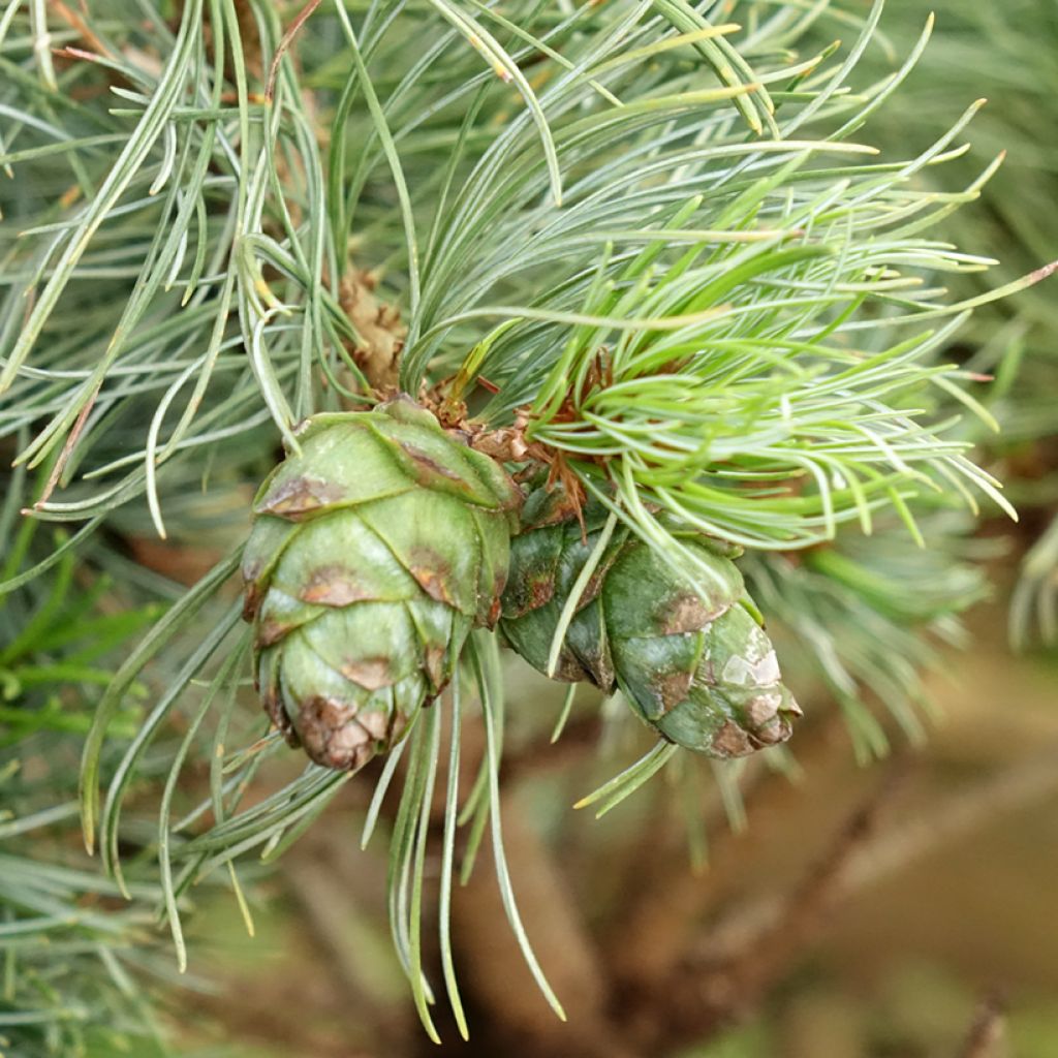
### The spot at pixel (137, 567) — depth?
It's about 0.377 meters away.

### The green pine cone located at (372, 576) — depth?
It's about 0.257 meters away.

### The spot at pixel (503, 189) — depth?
It's about 0.282 meters away.

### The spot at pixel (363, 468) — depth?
It's about 0.261 meters away.

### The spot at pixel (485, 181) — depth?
It's about 0.281 meters away.

